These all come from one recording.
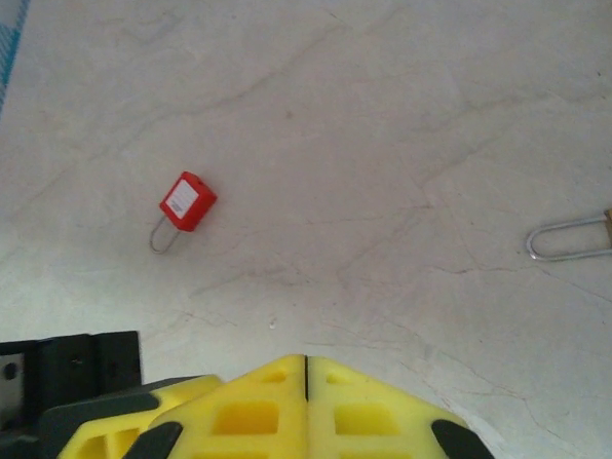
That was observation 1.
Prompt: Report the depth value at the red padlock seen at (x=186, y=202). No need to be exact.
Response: 379mm

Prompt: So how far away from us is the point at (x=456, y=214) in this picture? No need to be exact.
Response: 297mm

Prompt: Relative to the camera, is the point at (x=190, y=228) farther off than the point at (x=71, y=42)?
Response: No

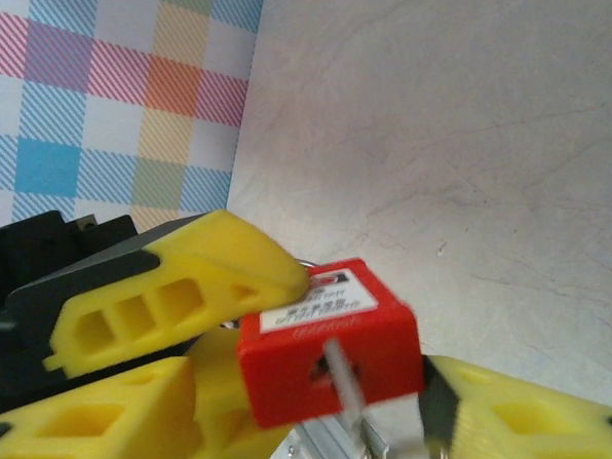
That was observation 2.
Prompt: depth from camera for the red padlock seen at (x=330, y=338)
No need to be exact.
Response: 81mm

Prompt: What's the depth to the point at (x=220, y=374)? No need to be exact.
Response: 103mm

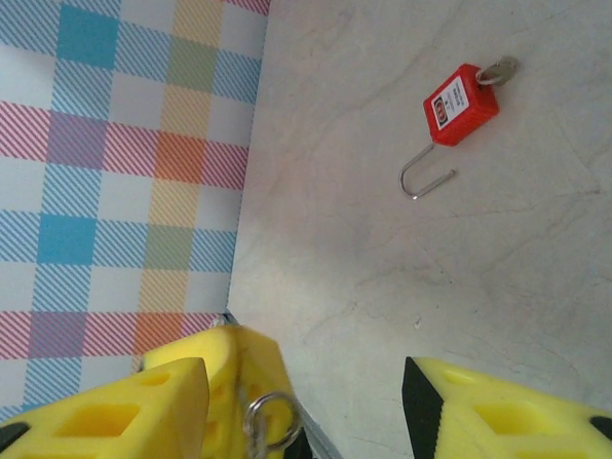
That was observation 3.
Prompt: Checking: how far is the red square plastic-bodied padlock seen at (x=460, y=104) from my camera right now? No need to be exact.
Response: 279mm

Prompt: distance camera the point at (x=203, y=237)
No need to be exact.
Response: 802mm

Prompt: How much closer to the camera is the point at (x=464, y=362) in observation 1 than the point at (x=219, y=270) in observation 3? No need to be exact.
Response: 546mm

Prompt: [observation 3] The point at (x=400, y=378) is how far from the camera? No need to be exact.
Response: 338mm

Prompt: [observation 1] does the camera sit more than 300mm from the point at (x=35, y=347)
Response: No

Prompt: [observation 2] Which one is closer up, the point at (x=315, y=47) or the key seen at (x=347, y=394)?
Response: The key seen at (x=347, y=394)

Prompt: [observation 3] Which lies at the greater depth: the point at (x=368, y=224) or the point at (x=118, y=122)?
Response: The point at (x=118, y=122)

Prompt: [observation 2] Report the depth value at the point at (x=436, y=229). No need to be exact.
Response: 299mm

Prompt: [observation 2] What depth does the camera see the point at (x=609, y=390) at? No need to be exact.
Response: 195mm

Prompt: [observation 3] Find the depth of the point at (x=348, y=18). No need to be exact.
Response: 472mm

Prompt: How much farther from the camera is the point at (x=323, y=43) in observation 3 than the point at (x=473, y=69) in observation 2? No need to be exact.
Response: 244mm

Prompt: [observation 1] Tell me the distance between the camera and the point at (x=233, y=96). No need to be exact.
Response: 401mm

